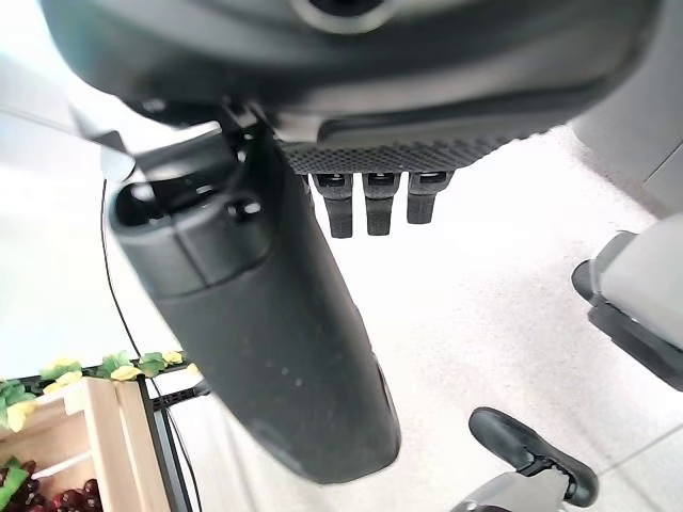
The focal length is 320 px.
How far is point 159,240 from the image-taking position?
5.8cm

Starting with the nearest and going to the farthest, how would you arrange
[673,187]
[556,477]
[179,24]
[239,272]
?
[179,24], [239,272], [673,187], [556,477]

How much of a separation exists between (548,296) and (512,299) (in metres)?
0.05

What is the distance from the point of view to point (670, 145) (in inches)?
10.77

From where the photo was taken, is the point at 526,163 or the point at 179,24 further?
the point at 526,163

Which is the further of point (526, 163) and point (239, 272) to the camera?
point (526, 163)

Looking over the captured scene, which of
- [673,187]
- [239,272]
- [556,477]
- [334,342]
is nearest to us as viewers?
[239,272]

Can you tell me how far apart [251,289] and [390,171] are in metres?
0.05

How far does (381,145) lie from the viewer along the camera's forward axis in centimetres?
6.6

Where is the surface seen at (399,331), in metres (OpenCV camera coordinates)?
(0.114, 0.128, 0.631)

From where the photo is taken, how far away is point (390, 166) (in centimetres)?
8.2

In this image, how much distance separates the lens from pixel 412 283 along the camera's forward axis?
2.042ft

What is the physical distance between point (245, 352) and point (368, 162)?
0.06 m

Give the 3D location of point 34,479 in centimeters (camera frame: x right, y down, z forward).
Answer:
(-43.8, 30.4, 43.9)

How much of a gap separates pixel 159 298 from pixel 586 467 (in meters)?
0.66

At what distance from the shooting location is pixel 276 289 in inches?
2.79

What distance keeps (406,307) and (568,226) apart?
30.0cm

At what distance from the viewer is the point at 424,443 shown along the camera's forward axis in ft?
1.97

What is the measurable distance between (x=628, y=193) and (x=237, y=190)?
2.070ft

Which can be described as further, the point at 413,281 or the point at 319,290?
the point at 413,281

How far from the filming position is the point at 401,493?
61.5 cm

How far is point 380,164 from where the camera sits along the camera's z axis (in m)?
0.08

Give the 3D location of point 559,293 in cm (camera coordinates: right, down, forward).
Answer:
(35.0, 4.4, 51.5)
